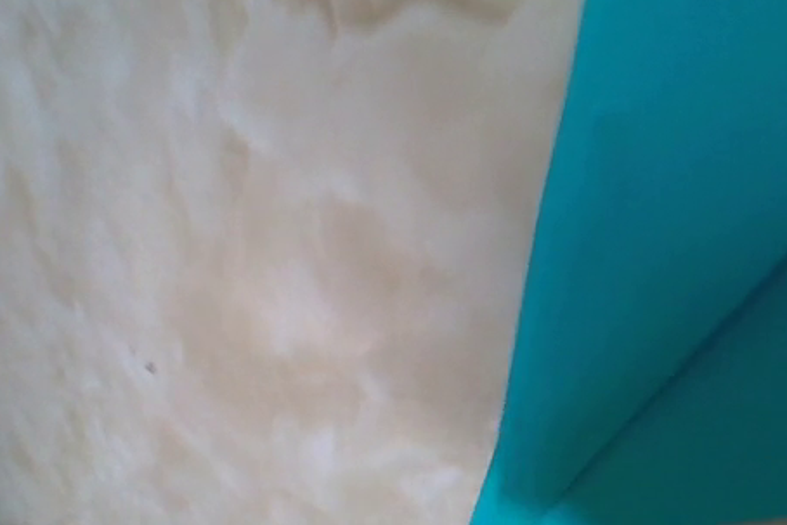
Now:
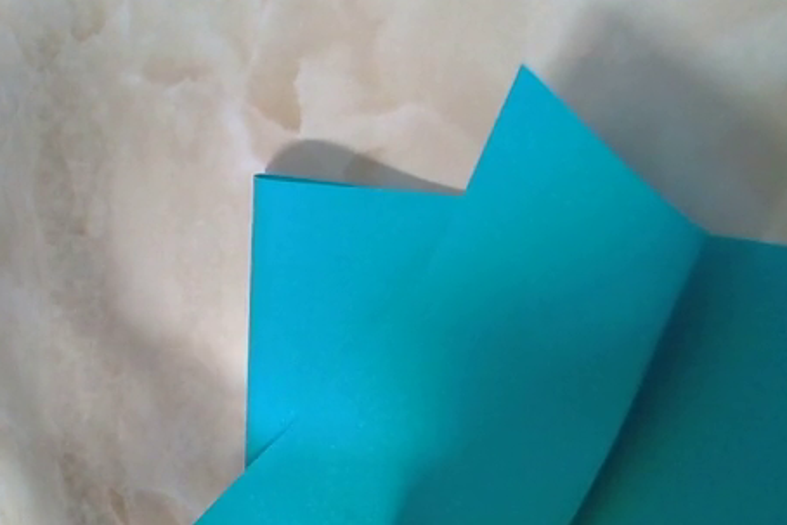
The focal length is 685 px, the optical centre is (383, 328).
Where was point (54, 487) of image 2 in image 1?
[178, 18]
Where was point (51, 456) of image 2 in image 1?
out of view
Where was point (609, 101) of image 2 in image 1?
out of view
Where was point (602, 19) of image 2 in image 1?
out of view
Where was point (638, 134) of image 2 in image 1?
out of view
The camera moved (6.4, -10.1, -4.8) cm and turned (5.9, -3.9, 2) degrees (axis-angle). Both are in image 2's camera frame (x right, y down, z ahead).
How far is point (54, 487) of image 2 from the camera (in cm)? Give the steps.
Same point in image 1: (178, 18)
Lens distortion: small
Corrected for the turn = (178, 18) rotated by (-5.9, 3.9, -2) degrees = (226, 110)
Disparity in y = 110 − 487 = -377 px
Pixels from centre = 110 − 328 = -218 px
Depth = (focal length × move down − pixels from centre × move ahead) ÷ disparity = (685 × (-10.1) − (-218) × (-4.8)) ÷ (-377) = (-6918.5 − 1046.4) ÷ (-377) = -7964.9 ÷ (-377) = 21.1 cm
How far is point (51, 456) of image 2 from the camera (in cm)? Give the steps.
Same point in image 1: out of view, so can't triangulate
Depth by eye ≈ 20.7 cm
